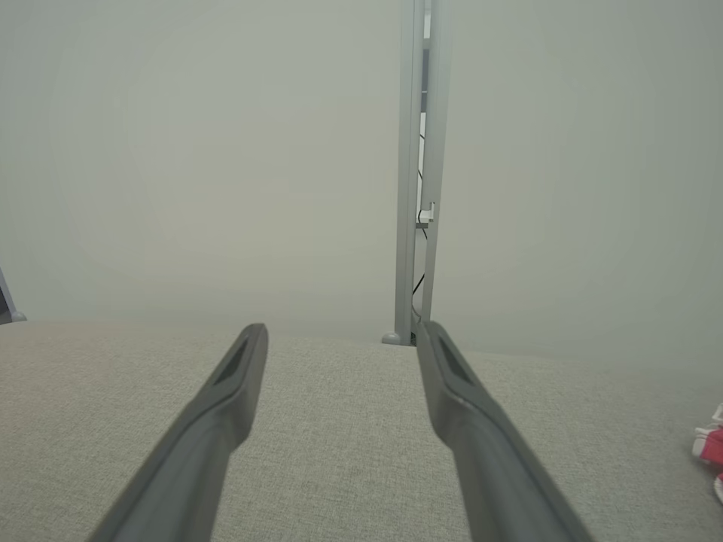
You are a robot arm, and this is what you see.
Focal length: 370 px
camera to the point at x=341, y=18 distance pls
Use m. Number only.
0.588

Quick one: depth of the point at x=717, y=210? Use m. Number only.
0.597

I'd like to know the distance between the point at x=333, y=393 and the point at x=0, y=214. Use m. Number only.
0.928

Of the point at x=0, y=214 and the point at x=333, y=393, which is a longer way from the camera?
point at x=0, y=214

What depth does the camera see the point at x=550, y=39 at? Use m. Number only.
0.563

